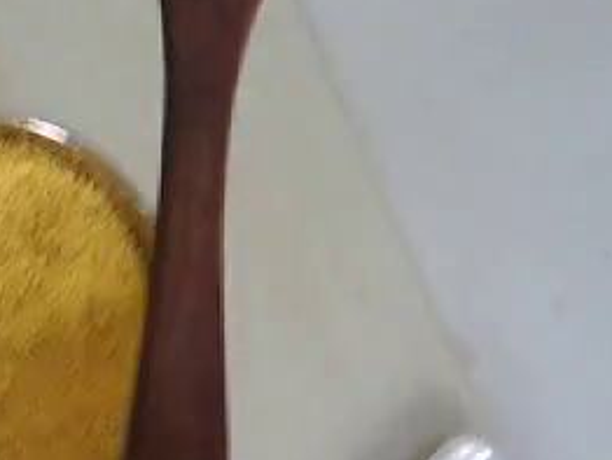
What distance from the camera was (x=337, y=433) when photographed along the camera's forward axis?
0.528 m

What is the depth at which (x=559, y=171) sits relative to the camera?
1.777ft

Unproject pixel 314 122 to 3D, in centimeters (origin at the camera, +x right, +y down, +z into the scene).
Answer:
(0.4, -5.2, 57.4)

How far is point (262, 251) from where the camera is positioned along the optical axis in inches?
20.60

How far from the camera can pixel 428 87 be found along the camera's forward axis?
56.6cm

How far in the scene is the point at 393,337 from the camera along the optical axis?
22.66 inches

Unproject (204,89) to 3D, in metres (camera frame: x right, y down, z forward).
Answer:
(-0.010, -0.014, 0.114)

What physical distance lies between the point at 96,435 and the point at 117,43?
0.187 metres

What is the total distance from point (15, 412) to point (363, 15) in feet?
0.966

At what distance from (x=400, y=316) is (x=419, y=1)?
0.152 m

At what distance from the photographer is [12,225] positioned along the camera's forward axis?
1.218 feet

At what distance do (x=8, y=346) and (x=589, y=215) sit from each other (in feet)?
0.943

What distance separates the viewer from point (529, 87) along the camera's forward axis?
0.536m

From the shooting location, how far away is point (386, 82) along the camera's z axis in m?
0.580

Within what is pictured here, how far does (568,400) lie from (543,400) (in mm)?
14

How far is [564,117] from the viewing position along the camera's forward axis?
1.742ft

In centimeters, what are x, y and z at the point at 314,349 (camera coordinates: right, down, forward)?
(0.4, 5.5, 53.1)

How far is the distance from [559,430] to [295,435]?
6.19 inches
